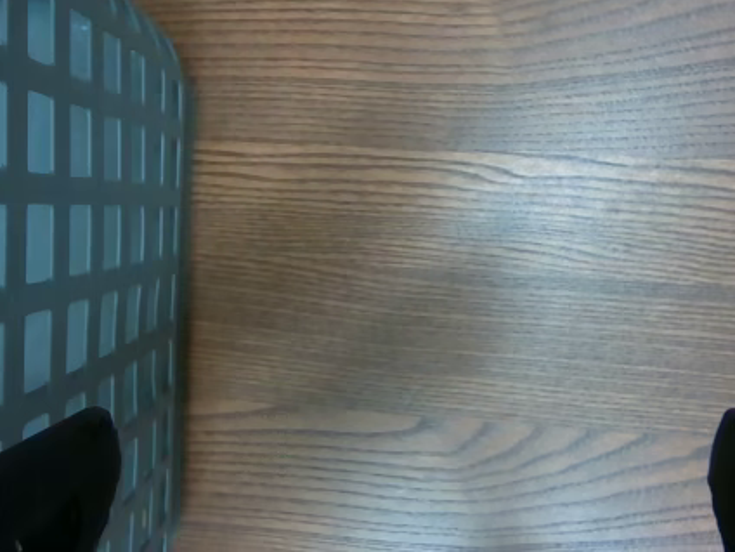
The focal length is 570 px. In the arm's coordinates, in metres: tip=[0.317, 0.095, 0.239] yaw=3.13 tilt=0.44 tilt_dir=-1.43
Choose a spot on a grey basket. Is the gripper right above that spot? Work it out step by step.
Grey basket: pixel (18, 99)
Spot straight below the gripper: (434, 289)
Gap right in the image ≈ -0.139 m
Gap up in the image ≈ 0.079 m
Image right, in the arm's axes = (cos(yaw), sin(yaw)) = (cos(3.13), sin(3.13)) = (-1.000, 0.012)
Image up, in the arm's axes = (-sin(yaw), cos(yaw)) = (-0.012, -1.000)
Move = gap right × image right + gap up × image up = -0.139 × (-1.000, 0.012) + 0.079 × (-0.012, -1.000) = (0.138, -0.081) m
New position = tip + move = (0.317, 0.095) + (0.138, -0.081) = (0.455, 0.014) m
Length of the move = √(0.138² + (-0.081)²) = 0.160 m
Lined up (within 0.02 m)? 0.160 ≥ 0.02, so no
